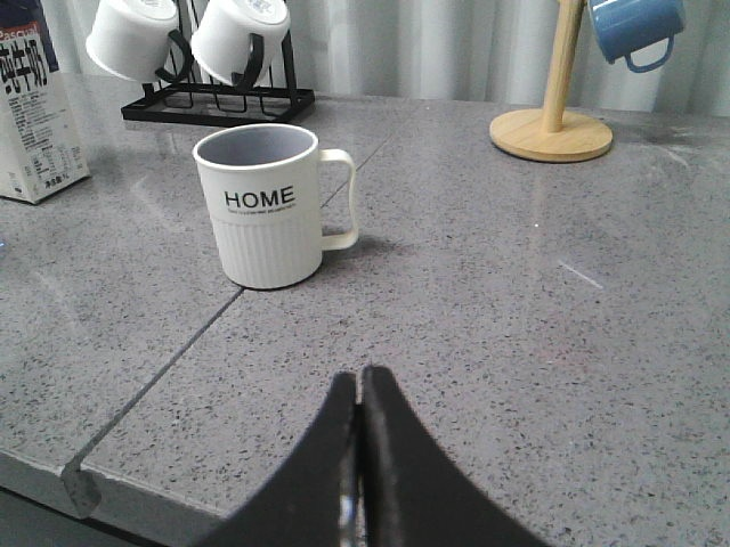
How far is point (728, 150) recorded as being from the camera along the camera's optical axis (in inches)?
22.39

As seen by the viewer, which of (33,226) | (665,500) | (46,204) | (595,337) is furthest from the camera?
(46,204)

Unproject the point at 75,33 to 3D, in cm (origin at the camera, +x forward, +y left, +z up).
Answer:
(92.9, 46.8, 37.2)

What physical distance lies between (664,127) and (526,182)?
222 millimetres

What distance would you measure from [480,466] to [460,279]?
15.7 cm

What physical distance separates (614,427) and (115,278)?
0.347 meters

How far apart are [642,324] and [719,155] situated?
308 millimetres

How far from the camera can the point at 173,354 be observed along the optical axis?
347 mm

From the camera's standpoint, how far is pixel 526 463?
271 millimetres

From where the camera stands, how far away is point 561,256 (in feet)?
1.376

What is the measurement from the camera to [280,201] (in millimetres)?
362

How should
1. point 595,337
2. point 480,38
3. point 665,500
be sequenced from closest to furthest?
point 665,500 < point 595,337 < point 480,38

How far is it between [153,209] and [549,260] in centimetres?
34.7

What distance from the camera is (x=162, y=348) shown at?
0.352 m

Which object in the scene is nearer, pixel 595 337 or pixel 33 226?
pixel 595 337

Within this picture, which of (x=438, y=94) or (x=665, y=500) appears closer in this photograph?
(x=665, y=500)

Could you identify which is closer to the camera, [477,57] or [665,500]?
[665,500]

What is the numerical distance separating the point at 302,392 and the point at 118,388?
10.7cm

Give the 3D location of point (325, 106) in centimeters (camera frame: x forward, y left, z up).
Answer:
(74.6, 4.8, 20.4)

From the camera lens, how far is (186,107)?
0.740 metres

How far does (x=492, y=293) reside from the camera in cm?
38.5

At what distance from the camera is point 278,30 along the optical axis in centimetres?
60.5

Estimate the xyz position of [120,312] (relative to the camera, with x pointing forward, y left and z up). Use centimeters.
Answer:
(38.5, 16.4, -3.6)
